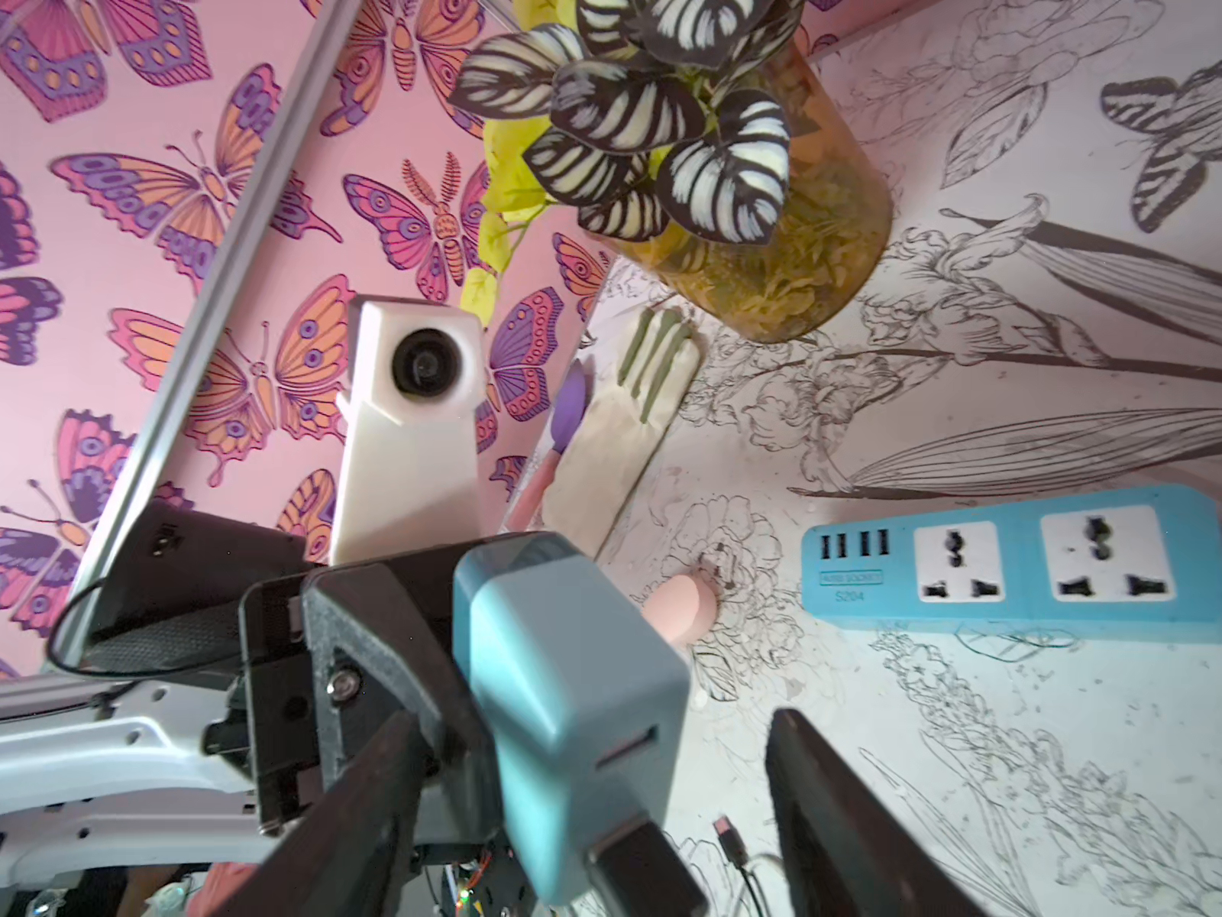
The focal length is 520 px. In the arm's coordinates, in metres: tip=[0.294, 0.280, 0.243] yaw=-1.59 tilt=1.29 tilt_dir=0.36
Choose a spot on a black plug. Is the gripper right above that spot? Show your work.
Black plug: at (635, 861)
Spot straight below the gripper: (595, 743)
Gap right in the picture ≈ 0.004 m
Gap up in the picture ≈ -0.016 m
Picture right, in the arm's axes = (cos(yaw), sin(yaw)) = (cos(-1.59), sin(-1.59)) = (-0.019, -1.000)
Picture up, in the arm's axes = (-sin(yaw), cos(yaw)) = (1.000, -0.019)
Move = gap right × picture right + gap up × picture up = 0.004 × (-0.019, -1.000) + (-0.016) × (1.000, -0.019) = (-0.016, -0.004) m
Target = tip + move = (0.294, 0.280) + (-0.016, -0.004) = (0.278, 0.276) m
Distance to move = √((-0.016)² + (-0.004)²) = 0.016 m
Lined up (within 0.02 m)? 0.016 < 0.02, so yes
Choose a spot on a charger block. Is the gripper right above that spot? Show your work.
Charger block: at (571, 698)
Spot straight below the gripper: (595, 743)
Gap right in the picture ≈ 0.015 m (as if seen from straight overhead; perspective puts the point's pixel left of the landing spot)
Gap up in the picture ≈ 0.003 m
Picture right, in the arm's axes = (cos(yaw), sin(yaw)) = (cos(-1.59), sin(-1.59)) = (-0.019, -1.000)
Picture up, in the arm's axes = (-sin(yaw), cos(yaw)) = (1.000, -0.019)
Move = gap right × picture right + gap up × picture up = 0.015 × (-0.019, -1.000) + 0.003 × (1.000, -0.019) = (0.003, -0.015) m
Target = tip + move = (0.294, 0.280) + (0.003, -0.015) = (0.297, 0.265) m
Distance to move = √(0.003² + (-0.015)²) = 0.015 m
Lined up (within 0.02 m)? 0.015 < 0.02, so yes
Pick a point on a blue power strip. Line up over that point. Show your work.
Blue power strip: at (1021, 565)
Spot straight below the gripper: (595, 743)
Gap right in the picture ≈ 0.038 m
Gap up in the picture ≈ 0.080 m
Picture right, in the arm's axes = (cos(yaw), sin(yaw)) = (cos(-1.59), sin(-1.59)) = (-0.019, -1.000)
Picture up, in the arm's axes = (-sin(yaw), cos(yaw)) = (1.000, -0.019)
Move = gap right × picture right + gap up × picture up = 0.038 × (-0.019, -1.000) + 0.080 × (1.000, -0.019) = (0.079, -0.040) m
Target = tip + move = (0.294, 0.280) + (0.079, -0.040) = (0.373, 0.240) m
Distance to move = √(0.079² + (-0.040)²) = 0.089 m
Lined up before moving (within 0.02 m)? 0.089 ≥ 0.02, so no
